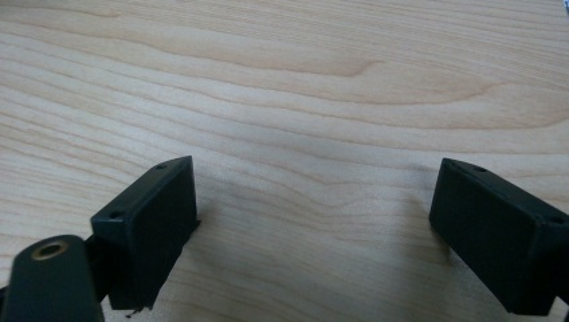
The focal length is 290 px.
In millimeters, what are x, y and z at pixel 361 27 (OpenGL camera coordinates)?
(39, 67, -147)

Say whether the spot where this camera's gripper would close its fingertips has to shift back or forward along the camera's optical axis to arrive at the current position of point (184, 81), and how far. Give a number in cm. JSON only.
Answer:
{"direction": "forward", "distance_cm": 1.8}

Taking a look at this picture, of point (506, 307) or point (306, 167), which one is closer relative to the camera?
point (506, 307)

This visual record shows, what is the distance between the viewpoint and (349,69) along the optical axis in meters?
0.133

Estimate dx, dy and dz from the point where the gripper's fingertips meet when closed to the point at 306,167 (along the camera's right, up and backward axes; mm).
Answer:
(0, 4, 2)

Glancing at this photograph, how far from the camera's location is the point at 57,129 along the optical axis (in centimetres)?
11.9

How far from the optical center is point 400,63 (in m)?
0.135

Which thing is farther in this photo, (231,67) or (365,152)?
(231,67)

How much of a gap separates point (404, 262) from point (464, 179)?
0.114 ft

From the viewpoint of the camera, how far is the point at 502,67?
133mm

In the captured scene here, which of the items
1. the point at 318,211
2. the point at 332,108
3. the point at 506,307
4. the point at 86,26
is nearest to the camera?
the point at 506,307

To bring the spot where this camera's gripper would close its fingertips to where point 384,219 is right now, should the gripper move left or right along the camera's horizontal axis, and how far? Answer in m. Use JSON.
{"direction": "right", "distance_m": 0.026}

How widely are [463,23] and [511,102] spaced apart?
5.1cm

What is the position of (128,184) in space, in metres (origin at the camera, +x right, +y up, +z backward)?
(-0.057, -0.009, -0.107)

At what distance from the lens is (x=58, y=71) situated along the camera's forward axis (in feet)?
0.439

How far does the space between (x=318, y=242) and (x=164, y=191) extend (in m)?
0.052

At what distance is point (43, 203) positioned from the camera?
0.104 m

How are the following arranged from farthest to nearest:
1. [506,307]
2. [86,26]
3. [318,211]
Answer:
1. [86,26]
2. [318,211]
3. [506,307]

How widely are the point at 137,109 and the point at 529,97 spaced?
16.8cm

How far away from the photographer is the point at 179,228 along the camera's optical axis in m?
0.079

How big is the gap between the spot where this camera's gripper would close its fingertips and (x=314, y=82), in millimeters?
45

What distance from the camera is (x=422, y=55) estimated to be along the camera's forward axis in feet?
0.450

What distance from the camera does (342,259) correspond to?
0.310 feet

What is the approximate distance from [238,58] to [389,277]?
11.1 cm

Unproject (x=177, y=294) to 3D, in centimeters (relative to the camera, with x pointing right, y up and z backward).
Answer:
(-3.3, -4.1, -9.0)

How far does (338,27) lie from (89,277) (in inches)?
5.68

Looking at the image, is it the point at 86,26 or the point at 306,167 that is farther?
the point at 86,26
